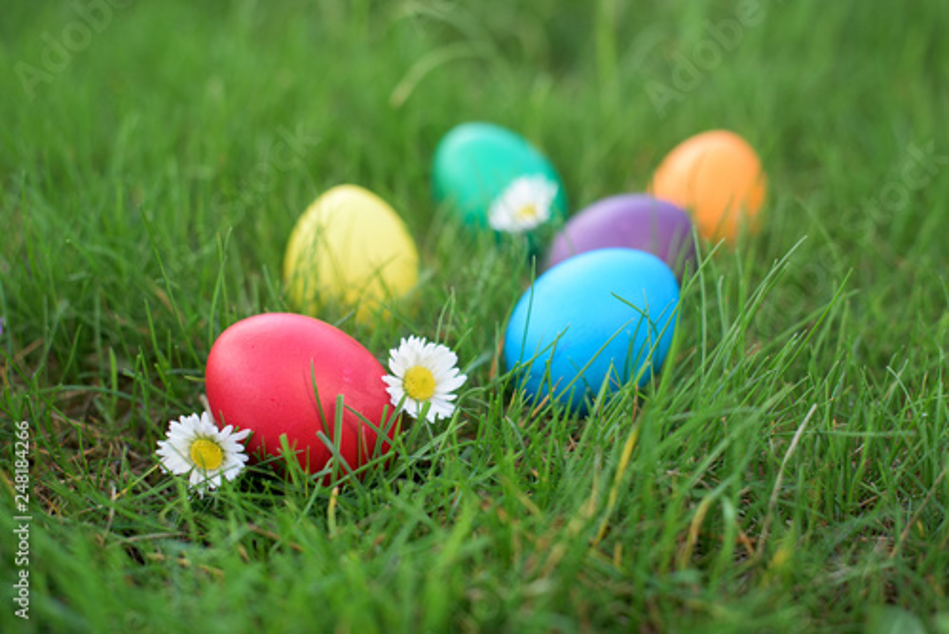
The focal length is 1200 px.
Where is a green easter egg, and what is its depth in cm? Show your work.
Pixel: (496, 181)
Edge pixels: (435, 150), (564, 213)
Size in the image = √((564 − 435)² + (213 − 150)²) = 144 px
Actual size ≈ 5.6 cm
Distance = focal length × actual size ÷ size in the image = 1200 × 5.6 ÷ 144 = 46.7 cm
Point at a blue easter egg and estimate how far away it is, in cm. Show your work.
Pixel: (593, 325)
Edge pixels: (517, 372), (674, 276)
Size in the image = √((674 − 517)² + (372 − 276)²) = 184 px
Actual size ≈ 5.5 cm
Distance = focal length × actual size ÷ size in the image = 1200 × 5.5 ÷ 184 = 35.9 cm
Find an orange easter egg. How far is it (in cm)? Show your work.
Pixel: (714, 183)
Edge pixels: (672, 150), (758, 219)
Size in the image = √((758 − 672)² + (219 − 150)²) = 110 px
Actual size ≈ 4.2 cm
Distance = focal length × actual size ÷ size in the image = 1200 × 4.2 ÷ 110 = 45.8 cm
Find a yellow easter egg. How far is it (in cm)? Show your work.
Pixel: (350, 255)
Edge pixels: (283, 272), (410, 238)
Size in the image = √((410 − 283)² + (272 − 238)²) = 131 px
Actual size ≈ 4.5 cm
Distance = focal length × actual size ÷ size in the image = 1200 × 4.5 ÷ 131 = 41.2 cm
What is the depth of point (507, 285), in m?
0.392
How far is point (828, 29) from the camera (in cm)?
60.5
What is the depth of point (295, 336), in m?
0.335
